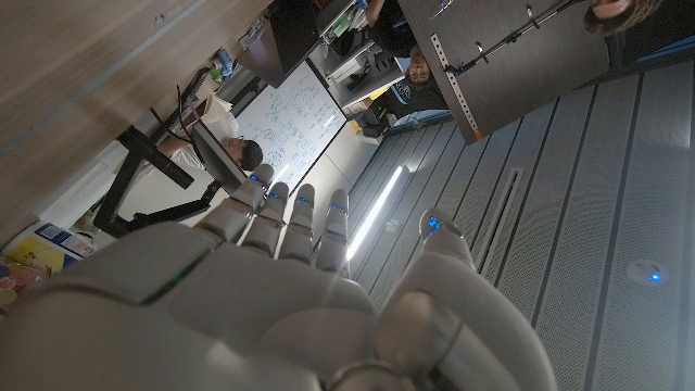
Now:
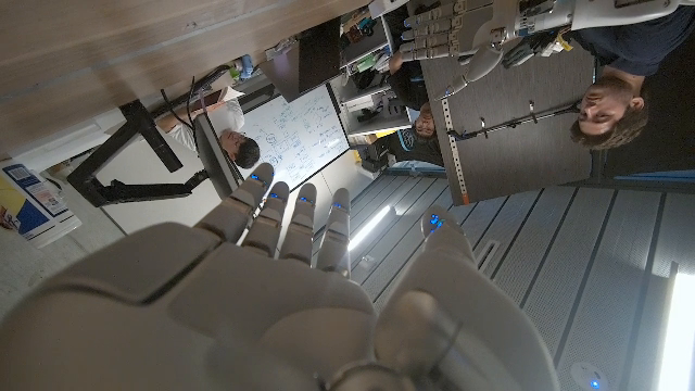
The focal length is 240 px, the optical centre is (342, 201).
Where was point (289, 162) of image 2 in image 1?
[292, 152]
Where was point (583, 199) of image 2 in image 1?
[605, 94]
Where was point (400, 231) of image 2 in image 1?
[417, 189]
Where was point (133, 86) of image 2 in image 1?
[121, 112]
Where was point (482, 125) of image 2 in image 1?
[480, 50]
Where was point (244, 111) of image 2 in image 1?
[236, 114]
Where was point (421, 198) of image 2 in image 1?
[432, 148]
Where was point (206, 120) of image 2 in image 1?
[203, 127]
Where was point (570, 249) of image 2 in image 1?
[601, 151]
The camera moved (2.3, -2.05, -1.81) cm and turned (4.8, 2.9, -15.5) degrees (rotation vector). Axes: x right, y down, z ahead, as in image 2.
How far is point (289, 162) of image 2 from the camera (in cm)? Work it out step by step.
Same point in image 1: (292, 152)
Lens distortion: small
Without the rotation = (292, 152) rotated by (-4.8, -2.9, 15.5) degrees = (292, 159)
Parallax in x = 292 - 289 = 3 px, too small to triangulate
Depth ~ 234.1 cm
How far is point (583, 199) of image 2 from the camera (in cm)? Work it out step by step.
Same point in image 1: (605, 94)
Lens distortion: small, but non-square pixels can throw off triangulation
Depth ~ 180.3 cm
